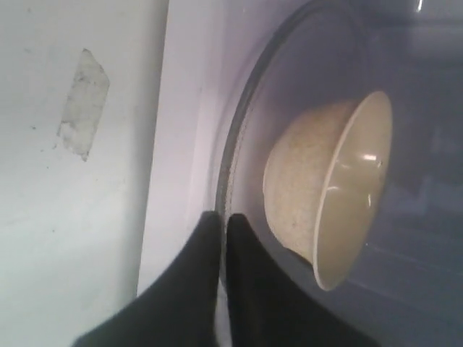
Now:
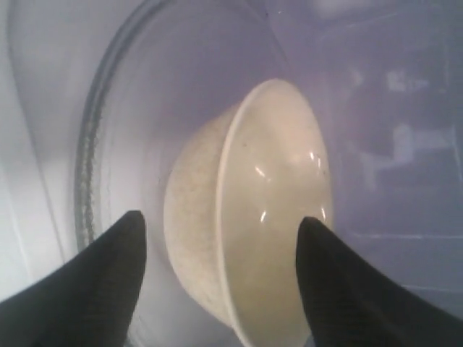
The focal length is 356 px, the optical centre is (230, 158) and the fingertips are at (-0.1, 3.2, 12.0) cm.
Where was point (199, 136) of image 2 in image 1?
[316, 113]
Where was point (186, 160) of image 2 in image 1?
[306, 125]
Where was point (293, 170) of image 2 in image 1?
[360, 165]
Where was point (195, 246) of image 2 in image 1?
[300, 184]
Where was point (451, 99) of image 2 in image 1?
out of view
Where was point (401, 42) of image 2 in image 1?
out of view
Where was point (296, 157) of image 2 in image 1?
[365, 156]
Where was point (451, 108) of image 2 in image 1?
out of view
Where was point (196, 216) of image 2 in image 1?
[308, 164]
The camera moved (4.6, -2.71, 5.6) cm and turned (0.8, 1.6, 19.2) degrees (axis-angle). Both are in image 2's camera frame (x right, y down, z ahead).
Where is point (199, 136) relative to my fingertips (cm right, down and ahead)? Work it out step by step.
Same point in image 1: (316, 113)
Lens distortion: small
Without the rotation = (316, 113) rotated by (-0.8, -1.6, -19.2) degrees = (287, 94)
Shift in x = 287 - 199 = 88 px
Pixels from centre = 287 - 230 = 57 px
Depth = (focal length * move right - pixels from centre * move ahead) / shift = (356 * 4.6 - 57 * 5.6) / 88 = (1637.6 - 319.2) / 88 = 1318.4 / 88 = 15.0 cm
Right of the camera = (x - centre x) * depth / focal length = (199 - 230) * 15.0 / 356 = -1.3 cm
Down from the camera = (y - centre y) * depth / focal length = (136 - 158) * 15.0 / 356 = -0.9 cm
Offset = (right, down, depth) - fingertips = (-1.3, -0.9, 15.0) - (-0.1, 3.2, 12.0) = (-1.2, -4.1, 3.0) cm
If I closed now, would that point be between the fingertips? no
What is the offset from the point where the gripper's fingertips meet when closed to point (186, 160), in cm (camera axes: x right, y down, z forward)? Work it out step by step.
Same point in image 1: (306, 125)
Lens distortion: small
Without the rotation = (306, 125) rotated by (-0.8, -1.6, -19.2) degrees = (282, 109)
Shift in x = 282 - 186 = 96 px
Pixels from centre = 282 - 230 = 52 px
Depth = (focal length * move right - pixels from centre * move ahead) / shift = (356 * 4.6 - 52 * 5.6) / 96 = (1637.6 - 291.2) / 96 = 1346.4 / 96 = 14.0 cm
Right of the camera = (x - centre x) * depth / focal length = (186 - 230) * 14.0 / 356 = -1.7 cm
Down from the camera = (y - centre y) * depth / focal length = (160 - 158) * 14.0 / 356 = 0.1 cm
Offset = (right, down, depth) - fingertips = (-1.7, 0.1, 14.0) - (-0.1, 3.2, 12.0) = (-1.6, -3.1, 2.0) cm
If I closed now, would that point be between the fingertips? no
